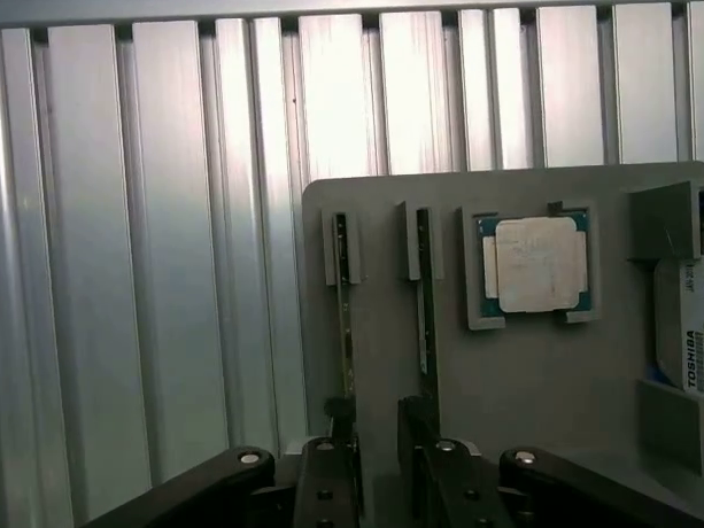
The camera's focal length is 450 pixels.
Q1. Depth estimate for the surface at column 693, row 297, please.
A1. It's about 19.4 cm away.

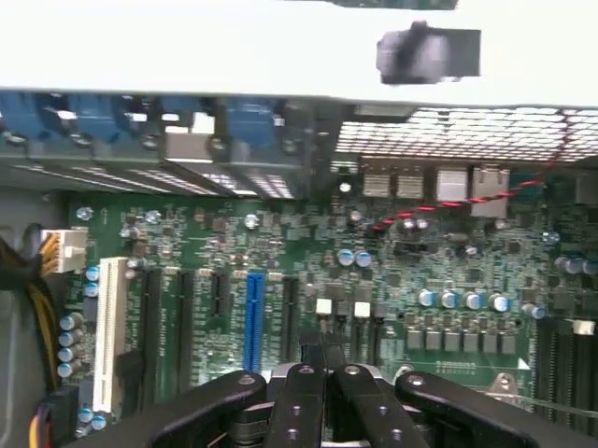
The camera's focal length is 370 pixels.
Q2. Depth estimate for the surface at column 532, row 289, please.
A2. It's about 20.7 cm away.

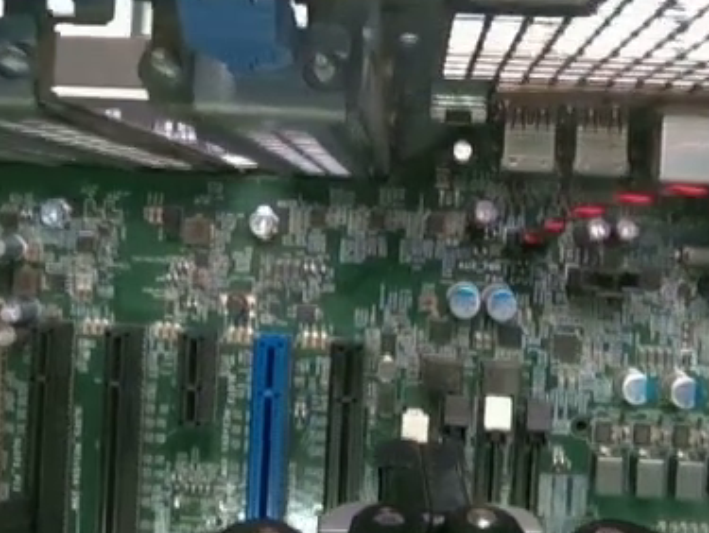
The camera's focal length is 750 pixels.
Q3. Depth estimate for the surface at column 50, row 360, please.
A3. It's about 20.6 cm away.

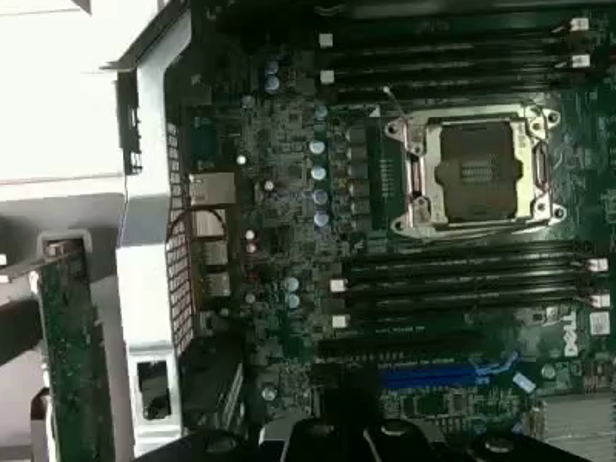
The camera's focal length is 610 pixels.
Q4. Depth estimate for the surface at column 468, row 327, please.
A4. It's about 36.1 cm away.

